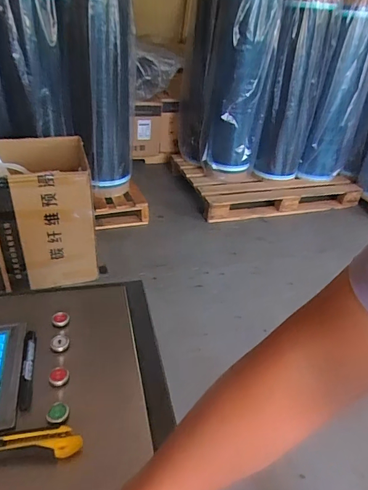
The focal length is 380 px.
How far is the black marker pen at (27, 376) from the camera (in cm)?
56.7
